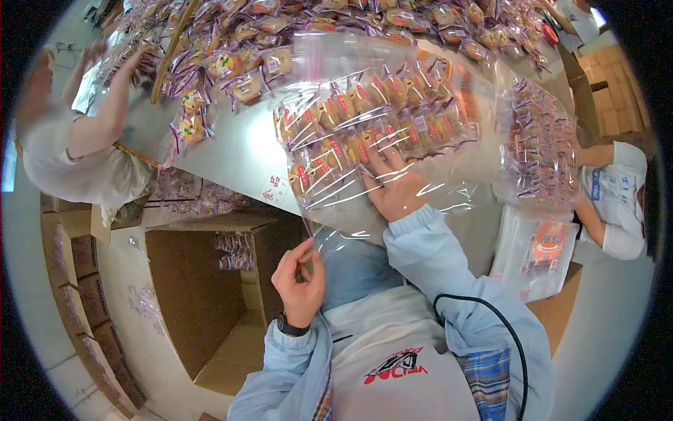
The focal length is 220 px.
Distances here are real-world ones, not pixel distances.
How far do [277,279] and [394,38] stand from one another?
20.42 inches

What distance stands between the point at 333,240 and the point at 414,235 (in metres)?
0.189

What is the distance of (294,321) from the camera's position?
1.034 feet

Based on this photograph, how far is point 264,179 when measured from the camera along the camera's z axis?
39.9cm

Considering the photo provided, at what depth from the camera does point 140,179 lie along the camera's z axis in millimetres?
503

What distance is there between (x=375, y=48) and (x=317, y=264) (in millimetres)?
430

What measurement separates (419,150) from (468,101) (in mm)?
230

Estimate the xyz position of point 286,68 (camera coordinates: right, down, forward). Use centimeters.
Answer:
(-9.1, -27.9, 35.9)

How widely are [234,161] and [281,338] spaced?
345mm

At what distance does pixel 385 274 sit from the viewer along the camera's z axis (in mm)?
438

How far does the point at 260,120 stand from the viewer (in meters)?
0.393

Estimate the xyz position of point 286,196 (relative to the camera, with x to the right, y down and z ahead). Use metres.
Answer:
(-0.086, -0.022, 0.400)

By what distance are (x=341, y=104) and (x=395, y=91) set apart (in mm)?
98

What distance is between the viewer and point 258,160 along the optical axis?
399 millimetres

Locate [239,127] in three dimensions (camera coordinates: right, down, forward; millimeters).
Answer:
(-192, -167, 394)

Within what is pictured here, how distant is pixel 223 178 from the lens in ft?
1.309

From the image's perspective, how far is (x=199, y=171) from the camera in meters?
0.396

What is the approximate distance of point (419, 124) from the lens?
0.329 meters
